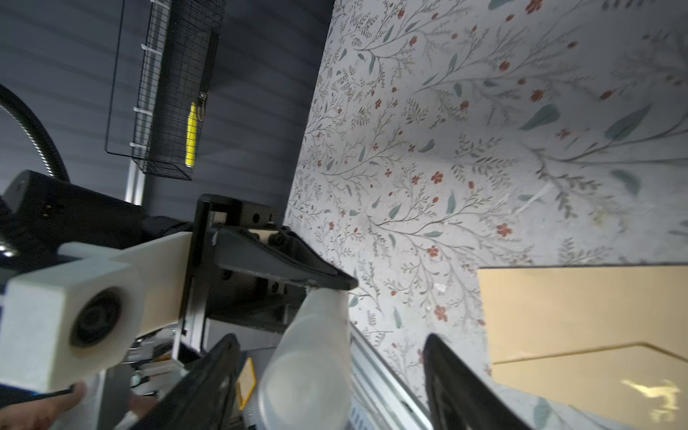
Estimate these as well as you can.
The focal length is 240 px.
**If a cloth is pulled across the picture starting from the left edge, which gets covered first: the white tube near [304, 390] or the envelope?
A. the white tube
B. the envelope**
A

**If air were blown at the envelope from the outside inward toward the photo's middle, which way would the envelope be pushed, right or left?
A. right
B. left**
B

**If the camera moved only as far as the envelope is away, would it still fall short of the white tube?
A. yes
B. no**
B

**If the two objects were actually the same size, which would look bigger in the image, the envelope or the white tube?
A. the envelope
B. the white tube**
B

